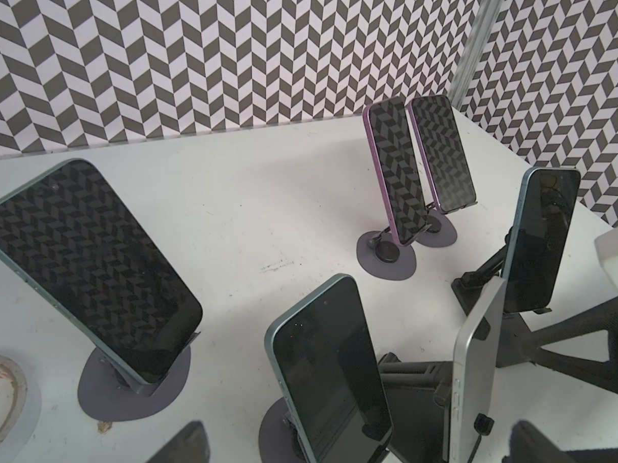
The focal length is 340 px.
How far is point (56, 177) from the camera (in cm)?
20.1
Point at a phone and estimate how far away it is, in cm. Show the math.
Location: (62, 231)
Endpoints: (19, 188), (188, 341)
Size in the image = sqrt((188 - 19)^2 + (341 - 188)^2) = 228 px
Real size: about 14.8 cm
Depth = focal length * real size / size in the image = 340 * 14.8 / 228 = 22.1 cm
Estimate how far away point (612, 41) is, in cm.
61.6
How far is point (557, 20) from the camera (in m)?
0.674
